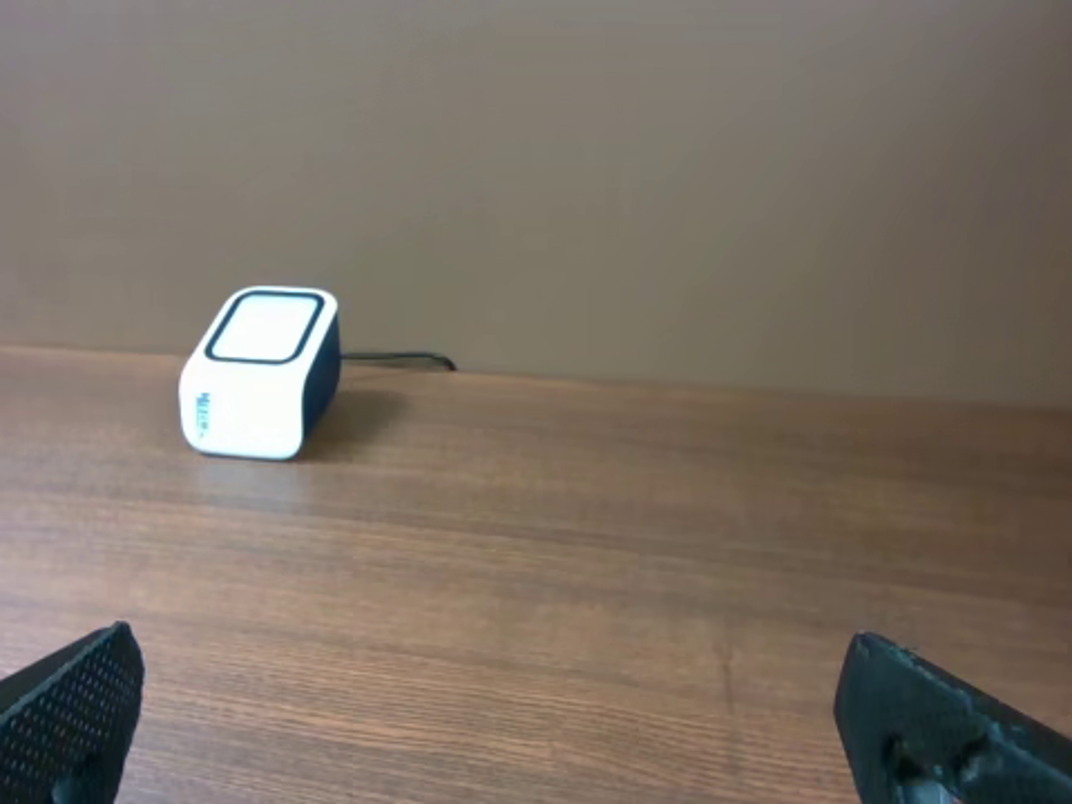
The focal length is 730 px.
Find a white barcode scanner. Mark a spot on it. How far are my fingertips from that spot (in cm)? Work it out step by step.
Where the fingertips would meet: at (487, 665), depth ≈ 9.5 cm
White barcode scanner: at (260, 378), depth ≈ 48.3 cm
Forward = object depth − fingertip depth = 48.3 − 9.5 = 38.8 cm
Right of the fingertips ≈ -15.3 cm
Down from the fingertips ≈ -4.9 cm
Straight-line distance = √(forward² + right² + down²) = √(38.8² + (-15.3)² + (-4.9)²) = 42.0 cm
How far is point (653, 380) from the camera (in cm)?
62.3
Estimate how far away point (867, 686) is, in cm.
8.8
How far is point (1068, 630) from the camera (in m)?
0.357
